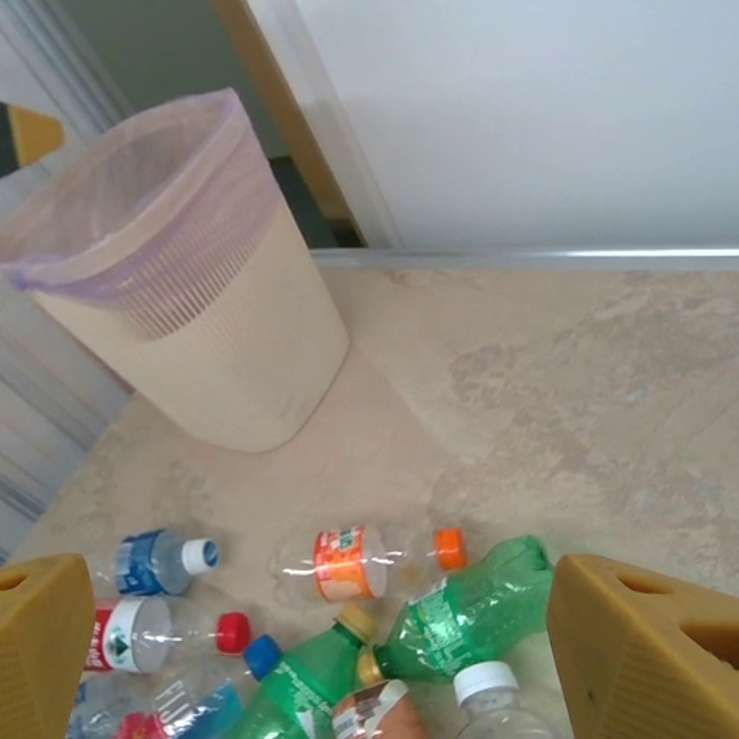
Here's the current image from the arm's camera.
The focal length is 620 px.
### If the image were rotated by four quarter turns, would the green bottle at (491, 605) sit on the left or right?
Right.

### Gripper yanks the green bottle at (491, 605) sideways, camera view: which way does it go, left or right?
Left.

